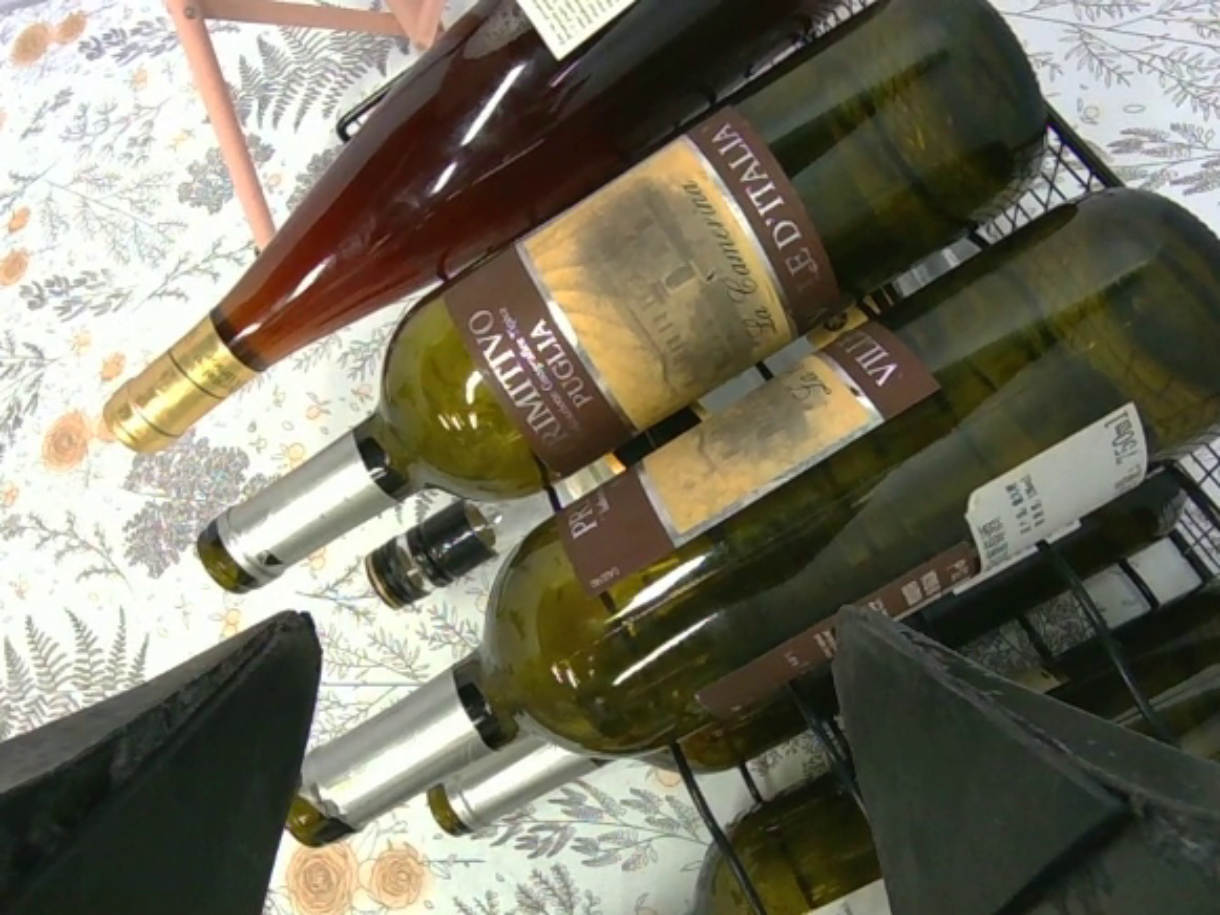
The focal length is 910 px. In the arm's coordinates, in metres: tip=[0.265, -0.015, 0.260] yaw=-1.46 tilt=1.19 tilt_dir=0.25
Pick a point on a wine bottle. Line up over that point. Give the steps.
Wine bottle: at (870, 147)
Spot straight below the gripper: (706, 685)
Error right in the image ~ 0.055 m
Error up in the image ~ 0.145 m
Image right, in the arm's axes = (cos(yaw), sin(yaw)) = (cos(-1.46), sin(-1.46)) = (0.111, -0.994)
Image up, in the arm's axes = (-sin(yaw), cos(yaw)) = (0.994, 0.111)
Move = error right * image right + error up * image up = 0.055 * (0.111, -0.994) + 0.145 * (0.994, 0.111) = (0.150, -0.039) m
Target = tip + move = (0.265, -0.015) + (0.150, -0.039) = (0.415, -0.054) m
Distance to move = sqrt(0.150**2 + (-0.039)**2) = 0.155 m
Lined up before moving (within 0.02 m)? 0.155 >= 0.02, so no
